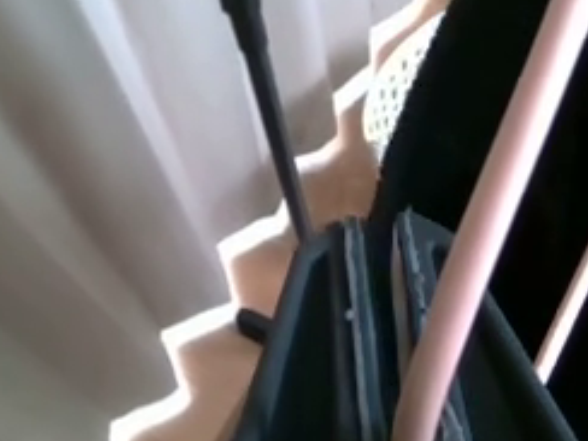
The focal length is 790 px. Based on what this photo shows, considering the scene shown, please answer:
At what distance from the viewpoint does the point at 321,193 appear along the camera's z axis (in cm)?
150.8

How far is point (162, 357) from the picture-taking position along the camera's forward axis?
1323 mm

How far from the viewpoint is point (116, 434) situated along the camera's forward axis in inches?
51.15

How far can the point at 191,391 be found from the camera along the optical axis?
1400 millimetres

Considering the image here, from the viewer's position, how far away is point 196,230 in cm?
122.8

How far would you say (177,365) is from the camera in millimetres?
1401

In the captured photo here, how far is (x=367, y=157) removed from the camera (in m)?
1.518

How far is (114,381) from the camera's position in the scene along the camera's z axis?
1226 mm

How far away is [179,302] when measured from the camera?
50.84 inches
